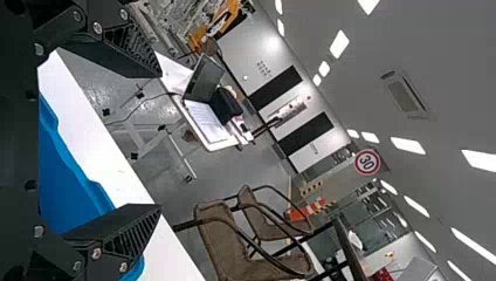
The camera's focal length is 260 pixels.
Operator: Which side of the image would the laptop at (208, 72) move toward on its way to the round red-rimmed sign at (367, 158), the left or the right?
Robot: right
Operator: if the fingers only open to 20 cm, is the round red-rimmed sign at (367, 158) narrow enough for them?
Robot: no
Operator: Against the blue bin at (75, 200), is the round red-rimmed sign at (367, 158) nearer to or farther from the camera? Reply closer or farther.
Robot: farther
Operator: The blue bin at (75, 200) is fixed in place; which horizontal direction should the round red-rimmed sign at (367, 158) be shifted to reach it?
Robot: left
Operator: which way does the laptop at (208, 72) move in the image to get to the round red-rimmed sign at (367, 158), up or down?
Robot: down
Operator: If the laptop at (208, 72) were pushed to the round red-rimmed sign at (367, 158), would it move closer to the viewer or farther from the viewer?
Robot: farther
